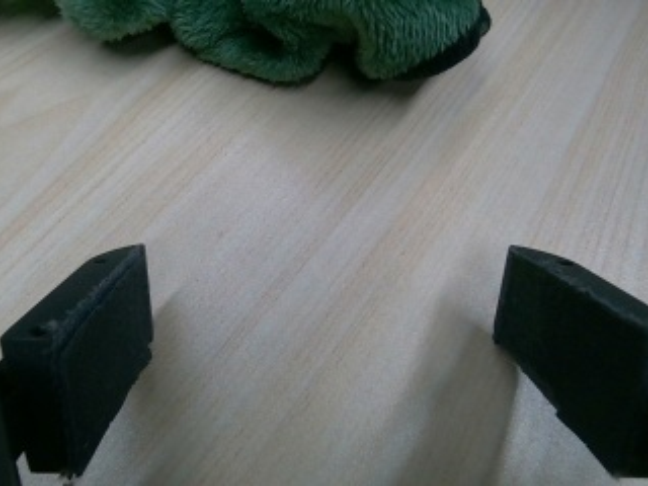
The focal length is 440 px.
Query: In the actual world, point (x=420, y=49) is how far from point (x=290, y=335)?
Result: As the crow flies, point (x=420, y=49) to point (x=290, y=335) is 82 mm.
Query: How far does point (x=132, y=351) lie from the point of view of this shot?
Result: Judging by eye, point (x=132, y=351) is 77 mm from the camera.
Query: What distance is point (x=237, y=92) from the camera at?
Result: In camera coordinates, point (x=237, y=92) has a depth of 138 mm.
Query: Estimate the camera's range to point (x=290, y=335).
Result: Looking through the camera, point (x=290, y=335) is about 103 mm away.
Query: Point (x=359, y=207) is how far from the camera?
Result: In camera coordinates, point (x=359, y=207) has a depth of 121 mm.
